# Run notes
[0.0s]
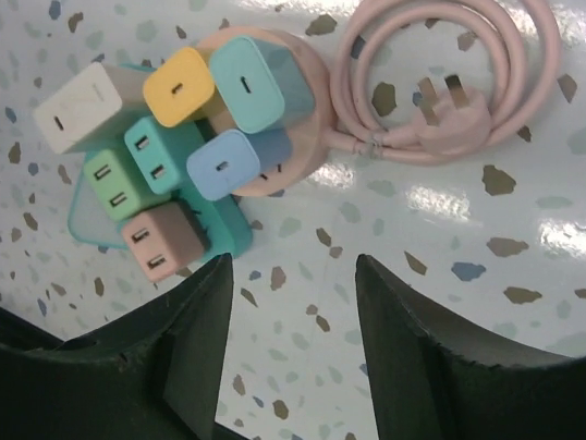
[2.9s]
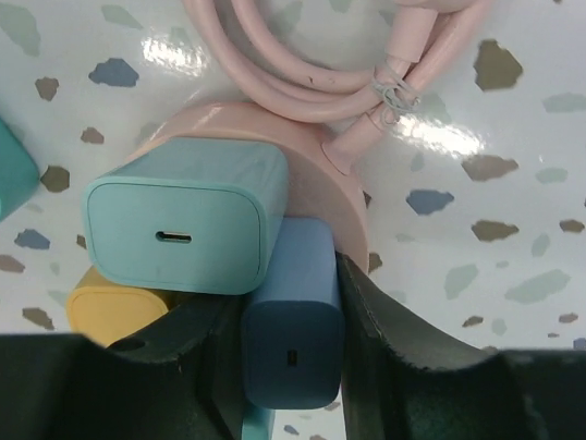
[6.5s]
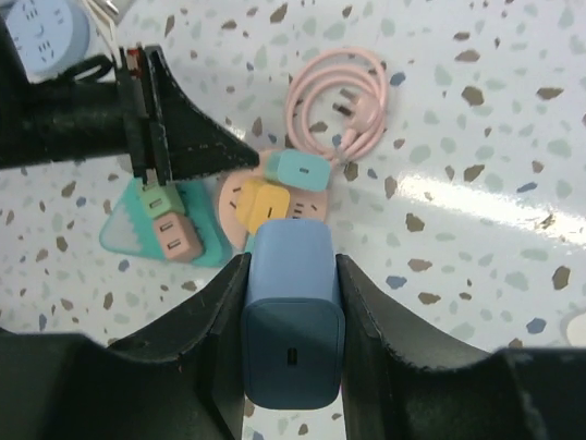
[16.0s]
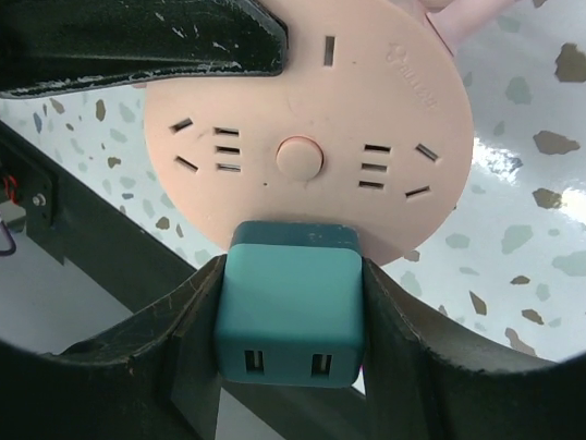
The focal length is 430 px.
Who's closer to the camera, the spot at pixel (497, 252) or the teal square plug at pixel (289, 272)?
teal square plug at pixel (289, 272)
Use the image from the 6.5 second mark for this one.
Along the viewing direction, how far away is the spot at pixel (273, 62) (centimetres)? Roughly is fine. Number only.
45
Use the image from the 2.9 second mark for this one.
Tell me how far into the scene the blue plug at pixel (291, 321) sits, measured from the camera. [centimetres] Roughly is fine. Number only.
10
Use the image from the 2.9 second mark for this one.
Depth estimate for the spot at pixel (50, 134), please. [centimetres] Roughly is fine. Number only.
18
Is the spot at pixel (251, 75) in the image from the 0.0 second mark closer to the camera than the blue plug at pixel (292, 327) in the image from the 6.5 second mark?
no
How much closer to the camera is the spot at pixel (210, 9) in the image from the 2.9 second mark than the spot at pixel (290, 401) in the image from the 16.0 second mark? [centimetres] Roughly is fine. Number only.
26
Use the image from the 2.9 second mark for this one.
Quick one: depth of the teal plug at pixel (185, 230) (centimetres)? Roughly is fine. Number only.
10
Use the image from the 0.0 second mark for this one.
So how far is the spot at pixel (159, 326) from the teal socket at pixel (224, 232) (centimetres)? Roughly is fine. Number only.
20
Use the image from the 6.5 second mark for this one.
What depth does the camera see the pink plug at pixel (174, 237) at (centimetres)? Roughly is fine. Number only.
38
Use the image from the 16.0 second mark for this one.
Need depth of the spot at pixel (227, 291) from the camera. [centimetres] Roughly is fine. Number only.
12
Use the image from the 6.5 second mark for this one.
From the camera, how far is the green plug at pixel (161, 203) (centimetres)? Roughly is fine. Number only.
39
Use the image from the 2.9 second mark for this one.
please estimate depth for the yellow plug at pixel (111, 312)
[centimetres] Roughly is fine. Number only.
11
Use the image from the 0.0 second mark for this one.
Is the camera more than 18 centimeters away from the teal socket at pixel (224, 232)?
yes
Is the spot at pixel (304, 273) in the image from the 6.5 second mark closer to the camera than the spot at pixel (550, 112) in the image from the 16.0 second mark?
yes
